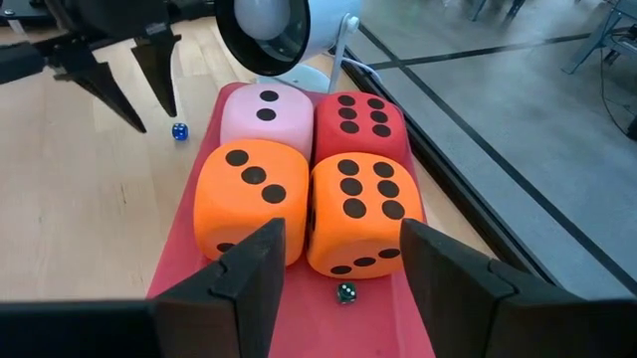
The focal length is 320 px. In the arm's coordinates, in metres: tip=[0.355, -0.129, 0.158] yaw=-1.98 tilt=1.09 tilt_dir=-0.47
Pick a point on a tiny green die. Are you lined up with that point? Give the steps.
Tiny green die: at (345, 292)
Going straight down, the gripper lands at: (302, 356)
Gap right in the image ~ 0.033 m
Gap up in the image ~ 0.045 m
Image right, in the arm's axes = (cos(yaw), sin(yaw)) = (cos(-1.98), sin(-1.98)) = (-0.398, -0.917)
Image up, in the arm's axes = (-sin(yaw), cos(yaw)) = (0.917, -0.398)
Move = gap right * image right + gap up * image up = 0.033 * (-0.398, -0.917) + 0.045 * (0.917, -0.398) = (0.028, -0.048) m
Target = tip + move = (0.355, -0.129) + (0.028, -0.048) = (0.383, -0.177) m
Length of the move = sqrt(0.028**2 + (-0.048)**2) = 0.056 m
Lined up (within 0.02 m)? 0.056 >= 0.02, so no
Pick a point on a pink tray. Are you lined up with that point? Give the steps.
Pink tray: at (370, 328)
Going straight down, the gripper lands at: (302, 356)
Gap right in the image ~ 0.054 m
Gap up in the image ~ 0.022 m
Image right, in the arm's axes = (cos(yaw), sin(yaw)) = (cos(-1.98), sin(-1.98)) = (-0.398, -0.917)
Image up, in the arm's axes = (-sin(yaw), cos(yaw)) = (0.917, -0.398)
Move = gap right * image right + gap up * image up = 0.054 * (-0.398, -0.917) + 0.022 * (0.917, -0.398) = (-0.001, -0.058) m
Target = tip + move = (0.355, -0.129) + (-0.001, -0.058) = (0.354, -0.187) m
Length of the move = sqrt((-0.001)**2 + (-0.058)**2) = 0.058 m
Lined up (within 0.02 m)? 0.058 >= 0.02, so no
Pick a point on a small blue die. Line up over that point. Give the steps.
Small blue die: at (180, 128)
Going straight down, the gripper lands at: (302, 356)
Gap right in the image ~ -0.143 m
Gap up in the image ~ 0.214 m
Image right, in the arm's axes = (cos(yaw), sin(yaw)) = (cos(-1.98), sin(-1.98)) = (-0.398, -0.917)
Image up, in the arm's axes = (-sin(yaw), cos(yaw)) = (0.917, -0.398)
Move = gap right * image right + gap up * image up = -0.143 * (-0.398, -0.917) + 0.214 * (0.917, -0.398) = (0.253, 0.046) m
Target = tip + move = (0.355, -0.129) + (0.253, 0.046) = (0.608, -0.083) m
Length of the move = sqrt(0.253**2 + 0.046**2) = 0.257 m
Lined up before the move (within 0.02 m)? 0.257 >= 0.02, so no
